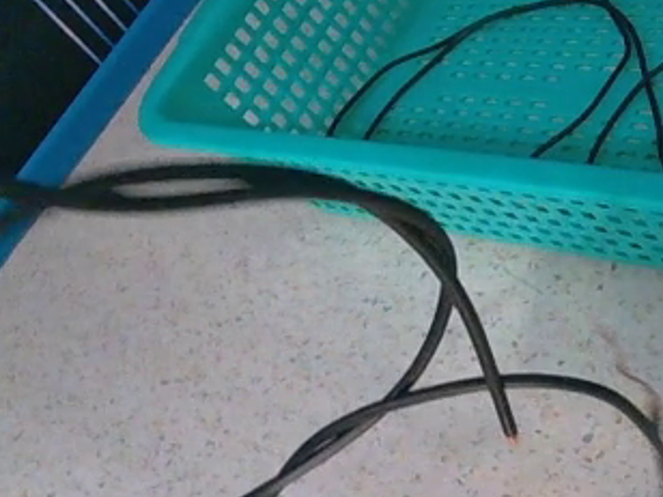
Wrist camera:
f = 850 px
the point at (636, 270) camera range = 14.4 inches
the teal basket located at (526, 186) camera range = 11.2 inches
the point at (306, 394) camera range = 16.6 inches
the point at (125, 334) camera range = 20.6 inches
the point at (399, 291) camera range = 16.9 inches
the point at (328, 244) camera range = 18.8 inches
